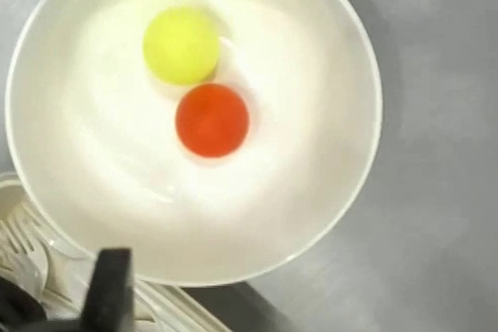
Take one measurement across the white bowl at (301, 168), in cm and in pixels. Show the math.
Real size ~ 17.5 cm
Edges: (24, 27), (365, 179)
Size in pixels = sqrt((365 - 24)**2 + (179 - 27)**2) = 373 px
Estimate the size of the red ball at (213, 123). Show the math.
Real size ~ 3.9 cm
Edges: (213, 83), (213, 158)
Size in pixels = 158 - 83 = 75 px
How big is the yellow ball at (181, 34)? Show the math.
Real size ~ 4.1 cm
Edges: (181, 5), (181, 86)
Size in pixels = 86 - 5 = 81 px
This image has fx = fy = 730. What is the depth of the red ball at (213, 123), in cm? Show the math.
Distance = focal length * real size / size in pixels = 730 * 3.9 / 75 = 38.0 cm
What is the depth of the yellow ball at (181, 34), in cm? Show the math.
Distance = focal length * real size / size in pixels = 730 * 4.1 / 81 = 37.0 cm
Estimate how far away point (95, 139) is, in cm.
40.1
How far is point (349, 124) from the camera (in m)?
0.36
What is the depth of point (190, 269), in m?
0.39
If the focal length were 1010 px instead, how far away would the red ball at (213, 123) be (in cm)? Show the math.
Distance = focal length * real size / size in pixels = 1010 * 3.9 / 75 = 52.5 cm
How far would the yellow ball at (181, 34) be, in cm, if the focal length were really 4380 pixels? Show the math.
Distance = focal length * real size / size in pixels = 4380 * 4.1 / 81 = 221.7 cm
